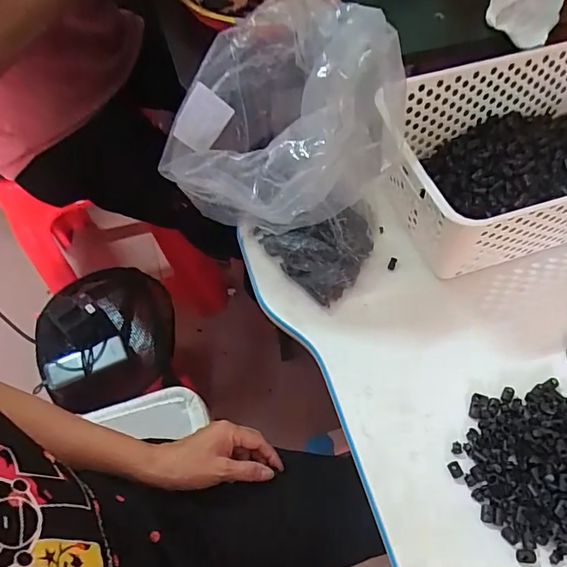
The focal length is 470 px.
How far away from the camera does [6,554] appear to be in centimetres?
23.8

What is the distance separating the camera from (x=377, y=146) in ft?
1.61

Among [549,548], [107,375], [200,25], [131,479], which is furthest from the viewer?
[107,375]

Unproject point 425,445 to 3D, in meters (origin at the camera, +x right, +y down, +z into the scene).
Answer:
(0.134, 0.153, 0.418)

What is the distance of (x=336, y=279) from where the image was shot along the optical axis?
0.52m

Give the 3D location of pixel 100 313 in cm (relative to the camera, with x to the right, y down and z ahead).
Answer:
(-32.0, 5.9, 85.9)

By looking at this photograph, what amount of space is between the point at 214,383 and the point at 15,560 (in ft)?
3.24

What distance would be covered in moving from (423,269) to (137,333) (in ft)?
1.87

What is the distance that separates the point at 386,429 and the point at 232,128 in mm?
370

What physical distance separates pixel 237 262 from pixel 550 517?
100.8 cm

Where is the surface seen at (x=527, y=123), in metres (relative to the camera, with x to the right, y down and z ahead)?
(0.326, -0.209, 0.636)

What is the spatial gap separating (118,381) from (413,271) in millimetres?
587

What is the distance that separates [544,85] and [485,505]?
0.53 metres

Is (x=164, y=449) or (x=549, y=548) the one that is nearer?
(x=549, y=548)

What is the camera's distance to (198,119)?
21.94 inches

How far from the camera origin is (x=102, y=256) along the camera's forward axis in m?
1.49

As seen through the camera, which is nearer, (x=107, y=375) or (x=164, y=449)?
(x=164, y=449)

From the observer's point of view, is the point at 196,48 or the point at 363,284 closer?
the point at 363,284

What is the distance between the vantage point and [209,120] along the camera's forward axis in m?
0.56

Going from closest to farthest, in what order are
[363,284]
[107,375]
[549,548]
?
[549,548] → [363,284] → [107,375]

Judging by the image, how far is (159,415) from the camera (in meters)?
0.69

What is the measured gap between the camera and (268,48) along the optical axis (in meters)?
0.57

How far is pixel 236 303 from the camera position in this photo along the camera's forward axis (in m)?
1.28
